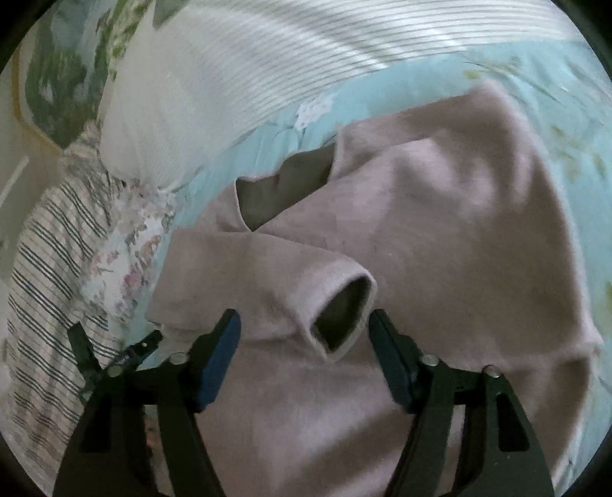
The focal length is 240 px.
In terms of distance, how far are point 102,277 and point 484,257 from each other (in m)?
0.746

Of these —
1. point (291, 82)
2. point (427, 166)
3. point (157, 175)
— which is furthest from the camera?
point (157, 175)

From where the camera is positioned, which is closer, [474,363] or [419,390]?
[419,390]

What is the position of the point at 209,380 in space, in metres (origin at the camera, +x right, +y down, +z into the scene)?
(-0.033, 0.045, 0.069)

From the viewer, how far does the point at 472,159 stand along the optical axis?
134 mm

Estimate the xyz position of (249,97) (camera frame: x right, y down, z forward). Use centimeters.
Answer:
(-8.7, -24.7, 30.6)

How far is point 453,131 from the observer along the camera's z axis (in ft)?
0.480

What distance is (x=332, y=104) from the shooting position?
263 millimetres

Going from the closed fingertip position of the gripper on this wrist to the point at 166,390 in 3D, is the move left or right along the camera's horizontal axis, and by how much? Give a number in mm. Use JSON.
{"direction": "left", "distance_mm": 44}

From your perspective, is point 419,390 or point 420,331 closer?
point 419,390

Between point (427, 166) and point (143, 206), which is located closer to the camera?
point (427, 166)

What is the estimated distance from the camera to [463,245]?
0.127 metres

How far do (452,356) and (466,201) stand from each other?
103 mm

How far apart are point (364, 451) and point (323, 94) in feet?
1.291

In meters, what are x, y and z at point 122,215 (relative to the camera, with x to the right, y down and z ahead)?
(-0.549, -0.115, 0.547)

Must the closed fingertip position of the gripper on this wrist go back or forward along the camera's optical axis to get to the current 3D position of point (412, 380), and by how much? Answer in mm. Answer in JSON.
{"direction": "back", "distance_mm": 64}

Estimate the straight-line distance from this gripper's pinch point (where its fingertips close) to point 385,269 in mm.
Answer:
70

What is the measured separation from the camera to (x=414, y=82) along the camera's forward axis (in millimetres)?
195

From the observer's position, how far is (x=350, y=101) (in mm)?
247

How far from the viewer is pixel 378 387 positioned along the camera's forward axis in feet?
0.415

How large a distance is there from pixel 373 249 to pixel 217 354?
0.132 metres

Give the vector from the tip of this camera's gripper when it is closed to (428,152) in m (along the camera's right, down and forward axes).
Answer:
(0.097, -0.116, 0.026)

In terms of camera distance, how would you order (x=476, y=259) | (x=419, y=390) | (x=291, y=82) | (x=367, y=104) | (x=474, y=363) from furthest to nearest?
(x=291, y=82)
(x=367, y=104)
(x=476, y=259)
(x=474, y=363)
(x=419, y=390)

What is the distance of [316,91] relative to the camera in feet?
0.943

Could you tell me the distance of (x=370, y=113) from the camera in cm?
22.3

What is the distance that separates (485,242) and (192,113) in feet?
1.495

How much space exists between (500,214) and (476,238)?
0.081 ft
